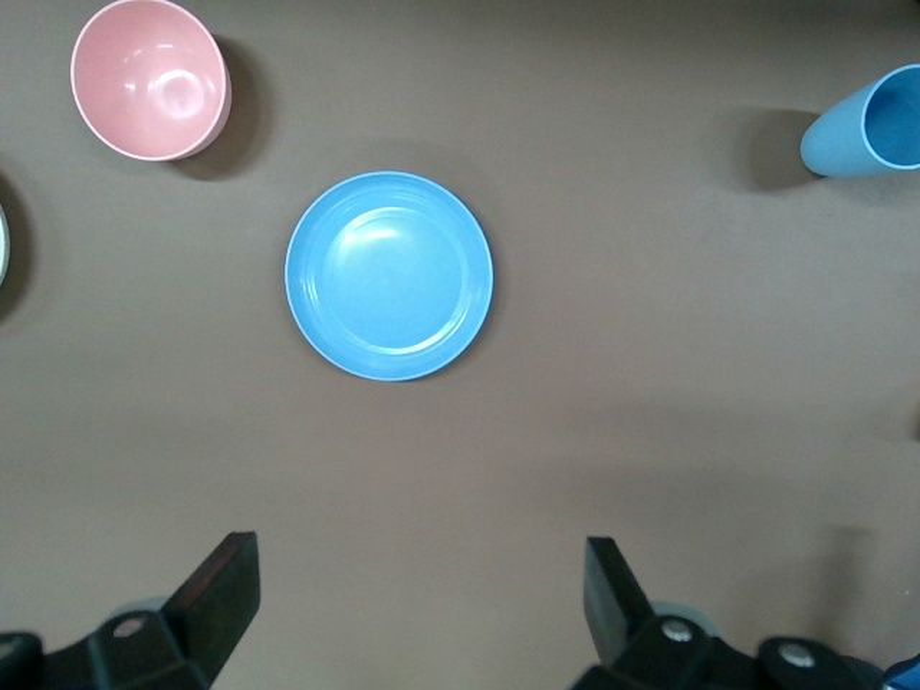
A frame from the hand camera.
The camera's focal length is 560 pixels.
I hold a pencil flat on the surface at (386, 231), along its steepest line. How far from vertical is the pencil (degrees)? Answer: 89 degrees
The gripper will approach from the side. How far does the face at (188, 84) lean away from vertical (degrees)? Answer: 84 degrees
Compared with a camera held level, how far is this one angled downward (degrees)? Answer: 82 degrees
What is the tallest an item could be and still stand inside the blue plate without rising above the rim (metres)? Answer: 0.014 meters
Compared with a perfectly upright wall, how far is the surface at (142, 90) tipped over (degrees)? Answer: 68 degrees
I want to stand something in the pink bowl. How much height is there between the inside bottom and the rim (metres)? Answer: 0.042 meters
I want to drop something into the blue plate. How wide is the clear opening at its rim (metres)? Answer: 0.186 meters
